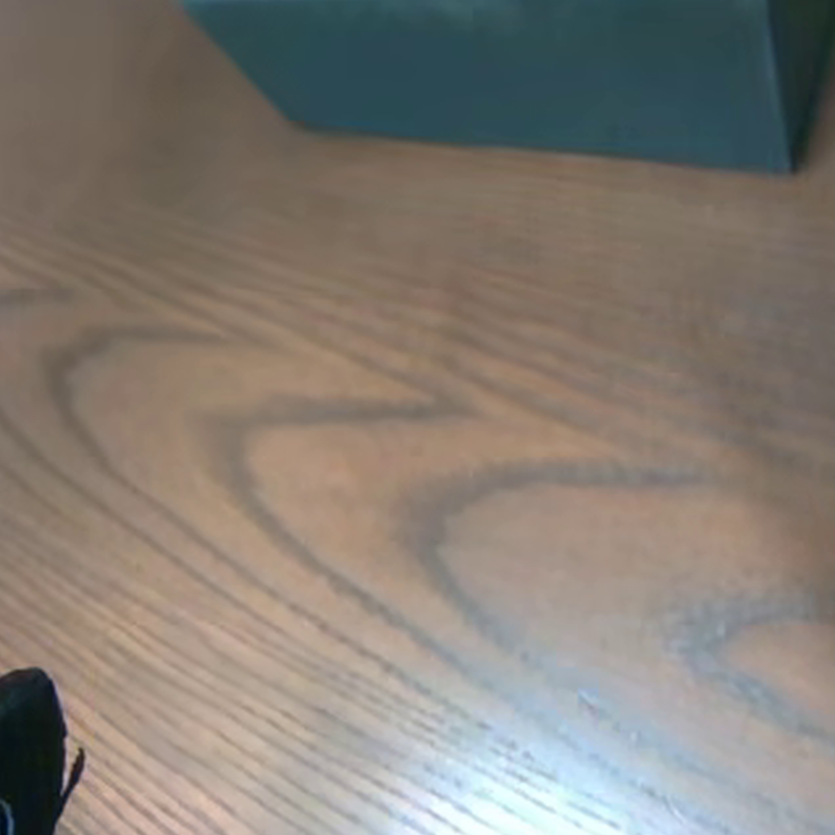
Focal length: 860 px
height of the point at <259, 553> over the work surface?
0.0 centimetres
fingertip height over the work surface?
16.6 centimetres
